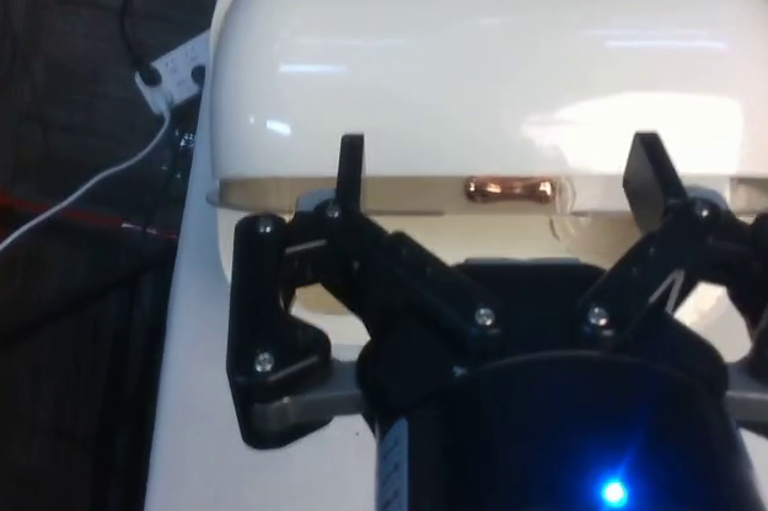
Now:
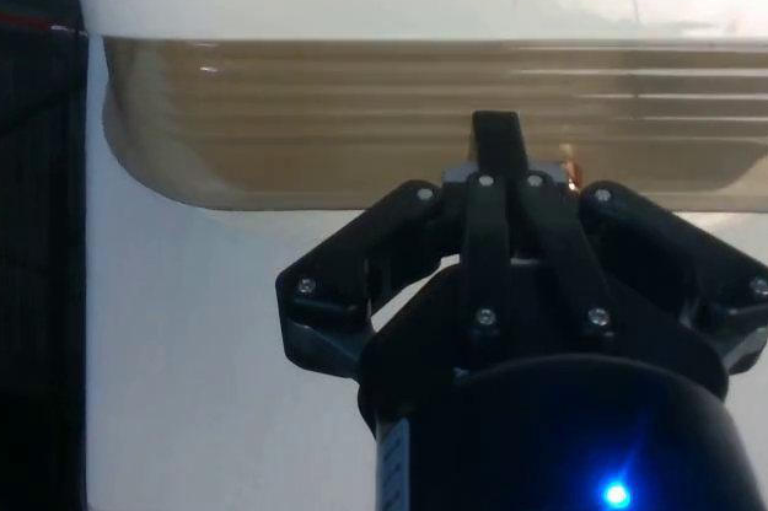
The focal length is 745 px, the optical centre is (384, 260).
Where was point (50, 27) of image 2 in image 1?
[121, 225]
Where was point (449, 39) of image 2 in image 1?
[451, 175]
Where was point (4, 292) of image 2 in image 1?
[47, 468]
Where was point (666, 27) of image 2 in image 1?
[591, 168]
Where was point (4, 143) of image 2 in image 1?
[68, 325]
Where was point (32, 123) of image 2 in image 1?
[95, 307]
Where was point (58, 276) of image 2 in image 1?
[100, 452]
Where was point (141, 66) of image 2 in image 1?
[251, 196]
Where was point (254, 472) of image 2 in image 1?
out of view
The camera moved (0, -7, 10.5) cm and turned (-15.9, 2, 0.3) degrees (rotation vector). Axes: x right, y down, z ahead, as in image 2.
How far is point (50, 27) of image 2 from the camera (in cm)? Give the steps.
Match in image 1: (121, 225)
Lens distortion: small
Corrected for the turn = (121, 225) rotated by (15.9, -2, -0.3) degrees = (75, 9)
Parallax in x = 75 − 50 = 25 px
Pixels from centre = 75 − 384 = -309 px
Depth = (focal length × move right − pixels from centre × move ahead) ÷ parallax = (745 × 0 − (-309) × 10.5) ÷ 25 = (0 − (-3244.5)) ÷ 25 = 3244.5 ÷ 25 = 129.8 cm
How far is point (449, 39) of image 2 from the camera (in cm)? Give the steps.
Match in image 1: (451, 175)
Lens distortion: small
Corrected for the turn = (451, 175) rotated by (15.9, -2, -0.3) degrees = (428, -47)
Parallax in y = -47 − 39 = -86 px
Pixels from centre = -47 − 260 = -307 px
Depth = (focal length × move down − pixels from centre × move ahead) ÷ parallax = (745 × (-7) − (-307) × 10.5) ÷ (-86) = (-5215 − (-3223.5)) ÷ (-86) = -1991.5 ÷ (-86) = 23.2 cm
